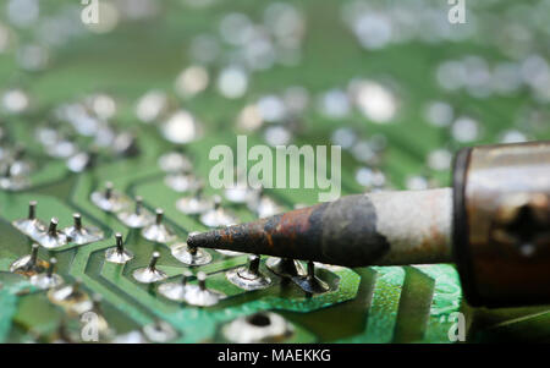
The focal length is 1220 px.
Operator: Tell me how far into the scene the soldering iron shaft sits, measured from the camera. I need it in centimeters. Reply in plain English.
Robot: Close to 7 cm.
